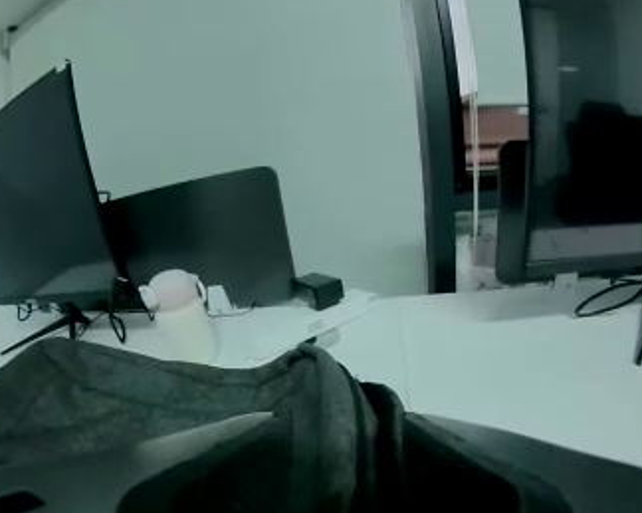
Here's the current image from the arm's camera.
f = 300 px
Seen from the camera, point (191, 139) lies at a depth of 67 cm.
Of point (430, 264) and point (320, 307), the lower depth value goes to point (320, 307).
The distance of point (145, 42) from point (430, 264) is about 90 cm.
